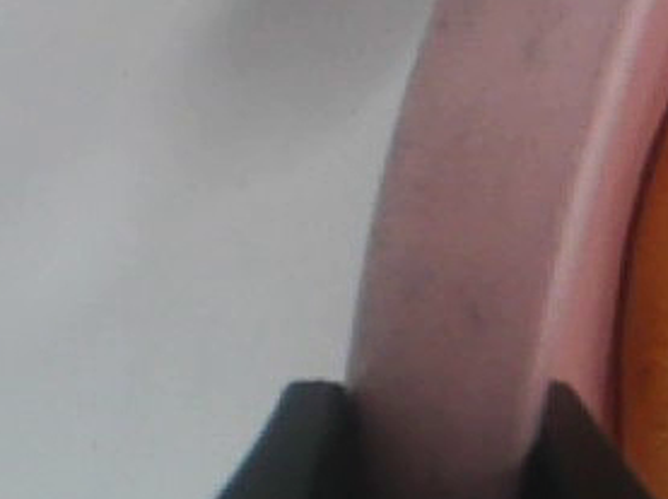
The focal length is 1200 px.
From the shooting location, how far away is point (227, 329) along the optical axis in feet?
0.941

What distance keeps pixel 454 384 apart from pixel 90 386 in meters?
0.186

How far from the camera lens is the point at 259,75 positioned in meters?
0.278

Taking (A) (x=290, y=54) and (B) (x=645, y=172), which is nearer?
(B) (x=645, y=172)

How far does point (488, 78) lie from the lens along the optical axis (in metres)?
0.095

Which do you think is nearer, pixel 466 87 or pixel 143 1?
pixel 466 87

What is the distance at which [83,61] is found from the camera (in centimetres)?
25.4

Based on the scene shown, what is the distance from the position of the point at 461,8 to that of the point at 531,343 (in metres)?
0.030

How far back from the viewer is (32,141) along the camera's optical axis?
0.252m

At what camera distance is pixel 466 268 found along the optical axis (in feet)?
0.309

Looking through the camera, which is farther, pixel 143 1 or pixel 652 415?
pixel 143 1

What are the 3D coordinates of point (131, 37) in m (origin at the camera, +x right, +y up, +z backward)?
(-0.043, 0.045, -0.259)

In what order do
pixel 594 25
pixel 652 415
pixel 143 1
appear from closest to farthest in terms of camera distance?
1. pixel 594 25
2. pixel 652 415
3. pixel 143 1

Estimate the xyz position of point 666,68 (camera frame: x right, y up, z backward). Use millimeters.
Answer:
(48, 26, -170)

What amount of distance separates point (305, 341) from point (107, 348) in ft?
0.170

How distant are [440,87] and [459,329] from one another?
0.80 inches

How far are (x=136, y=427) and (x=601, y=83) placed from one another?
0.682 feet

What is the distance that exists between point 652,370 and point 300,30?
14.7 cm

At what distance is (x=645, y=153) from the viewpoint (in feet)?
0.555

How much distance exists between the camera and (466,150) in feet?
0.314

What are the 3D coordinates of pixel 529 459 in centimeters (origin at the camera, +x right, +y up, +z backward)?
(1.6, -1.7, -10.1)

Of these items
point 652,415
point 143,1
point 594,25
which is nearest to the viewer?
point 594,25

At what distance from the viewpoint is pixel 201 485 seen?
29.1 centimetres
